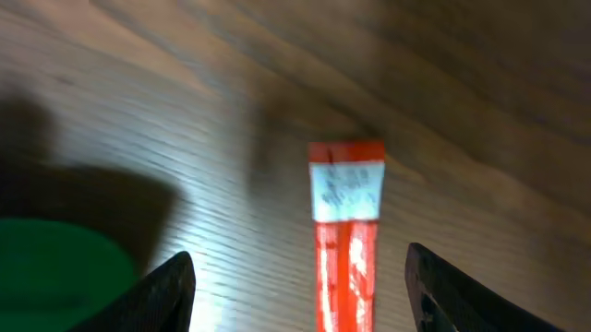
Please tell me the depth of the narrow red stick packet near (346, 203) as seen from the camera. Give it in cm. Tell me briefly. Maybe 13.2 cm.
Calculate the distance from the spot at pixel (226, 294) to the narrow red stick packet near (346, 203). Give it in cm. Answer in a sentence. They're about 7.3 cm apart.
Which is the closer of the two, the spot at pixel (78, 278) or the spot at pixel (307, 295)? Answer in a sentence. That would be the spot at pixel (78, 278).
